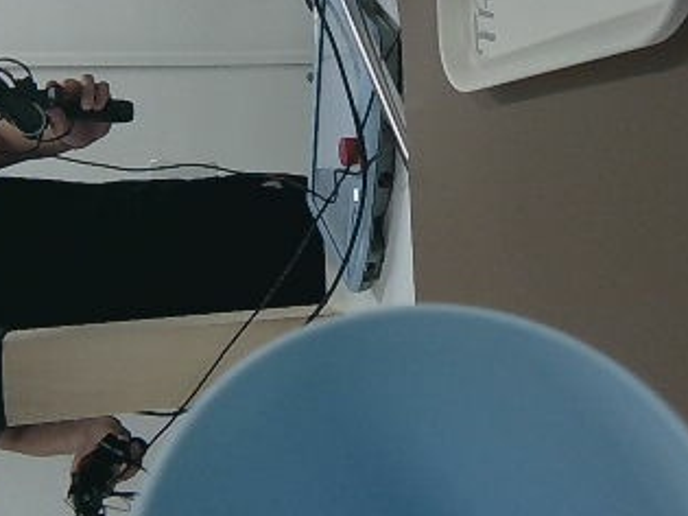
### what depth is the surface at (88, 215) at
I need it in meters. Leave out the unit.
1.527

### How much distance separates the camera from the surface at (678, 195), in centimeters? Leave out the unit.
34.1

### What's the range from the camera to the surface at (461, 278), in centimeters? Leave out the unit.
54.4

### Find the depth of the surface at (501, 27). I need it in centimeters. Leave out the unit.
46.1

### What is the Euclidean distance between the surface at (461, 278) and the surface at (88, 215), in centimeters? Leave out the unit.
108.2

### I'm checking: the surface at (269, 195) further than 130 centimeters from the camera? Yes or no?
yes

